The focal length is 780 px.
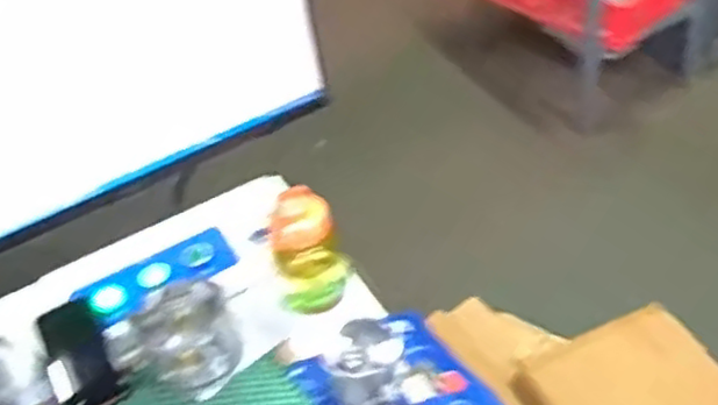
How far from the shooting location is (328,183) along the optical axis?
243.0 centimetres

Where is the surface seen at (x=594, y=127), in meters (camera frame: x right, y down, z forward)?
(0.758, -0.242, 2.439)

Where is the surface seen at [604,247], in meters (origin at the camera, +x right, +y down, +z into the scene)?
(0.754, 0.137, 2.313)

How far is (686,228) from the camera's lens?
2257 millimetres

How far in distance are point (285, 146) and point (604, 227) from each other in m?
1.01

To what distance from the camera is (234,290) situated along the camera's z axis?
1.11 m

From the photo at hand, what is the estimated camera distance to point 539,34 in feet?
7.89

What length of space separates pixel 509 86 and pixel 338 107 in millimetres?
547

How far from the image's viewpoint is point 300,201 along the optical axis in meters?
0.96

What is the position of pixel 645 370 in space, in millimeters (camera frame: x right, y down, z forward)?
(667, 392, 1742)

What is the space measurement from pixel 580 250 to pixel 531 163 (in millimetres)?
310

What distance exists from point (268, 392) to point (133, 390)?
16.2cm

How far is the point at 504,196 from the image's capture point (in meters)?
2.36

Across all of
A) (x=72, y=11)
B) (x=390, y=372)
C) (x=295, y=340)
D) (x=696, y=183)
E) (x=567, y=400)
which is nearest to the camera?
(x=72, y=11)

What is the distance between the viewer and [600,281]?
90.38 inches

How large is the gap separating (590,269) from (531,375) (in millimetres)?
629

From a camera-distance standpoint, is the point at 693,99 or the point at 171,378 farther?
the point at 693,99

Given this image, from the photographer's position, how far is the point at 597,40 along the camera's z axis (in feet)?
7.46

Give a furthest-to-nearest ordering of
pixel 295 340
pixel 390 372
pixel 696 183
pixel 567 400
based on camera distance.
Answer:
pixel 696 183
pixel 567 400
pixel 295 340
pixel 390 372

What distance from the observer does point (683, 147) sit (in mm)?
2257

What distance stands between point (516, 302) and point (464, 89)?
666 millimetres

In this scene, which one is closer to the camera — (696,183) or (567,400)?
(567,400)

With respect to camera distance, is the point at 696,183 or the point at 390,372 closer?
the point at 390,372
